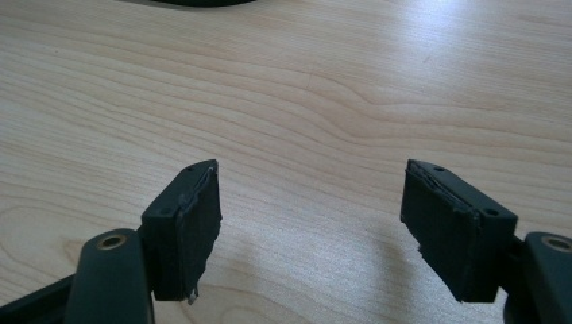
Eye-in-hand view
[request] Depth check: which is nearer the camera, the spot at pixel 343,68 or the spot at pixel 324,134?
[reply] The spot at pixel 324,134
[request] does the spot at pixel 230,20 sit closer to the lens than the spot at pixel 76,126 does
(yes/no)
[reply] No
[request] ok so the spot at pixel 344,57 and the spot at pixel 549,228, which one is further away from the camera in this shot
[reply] The spot at pixel 344,57
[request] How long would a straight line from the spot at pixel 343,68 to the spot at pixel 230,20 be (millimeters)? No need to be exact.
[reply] About 96 mm
